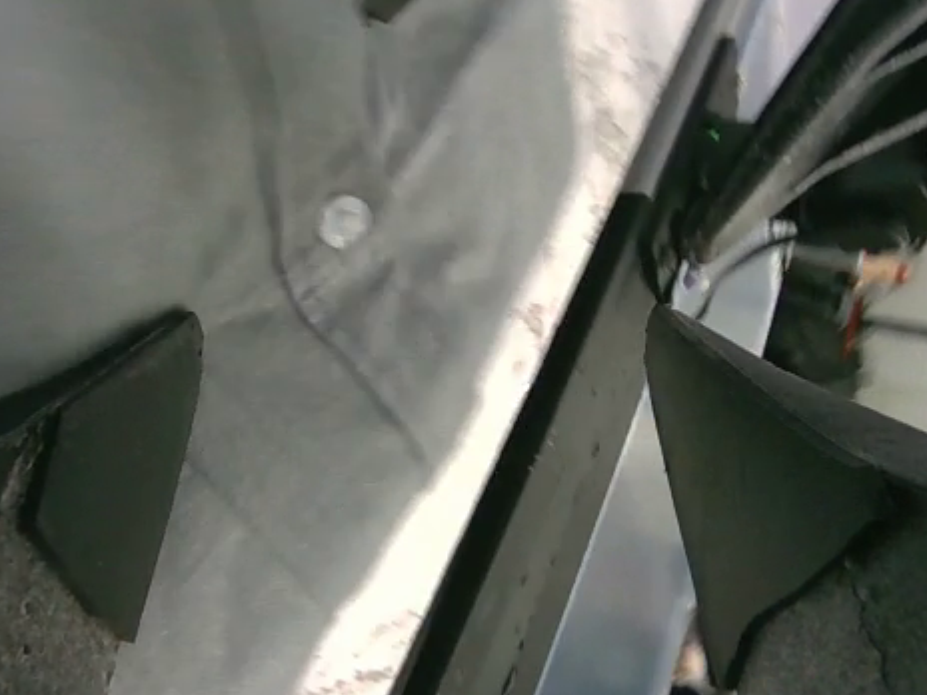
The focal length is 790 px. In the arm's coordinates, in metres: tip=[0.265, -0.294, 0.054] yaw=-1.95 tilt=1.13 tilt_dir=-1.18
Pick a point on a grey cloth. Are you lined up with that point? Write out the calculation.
Grey cloth: pixel (88, 82)
Where the gripper would land, going straight down: (245, 296)
Offset right in the image: about -0.036 m
Offset up in the image: about 0.048 m
Image right, in the arm's axes = (cos(yaw), sin(yaw)) = (cos(-1.95), sin(-1.95)) = (-0.370, -0.929)
Image up, in the arm's axes = (-sin(yaw), cos(yaw)) = (0.929, -0.370)
Move = offset right * image right + offset up * image up = -0.036 * (-0.370, -0.929) + 0.048 * (0.929, -0.370) = (0.058, 0.016) m
Goal = tip + move = (0.265, -0.294) + (0.058, 0.016) = (0.323, -0.278) m
Distance to move = sqrt(0.058^2 + 0.016^2) = 0.060 m
Lined up (within 0.02 m)? 0.060 >= 0.02, so no
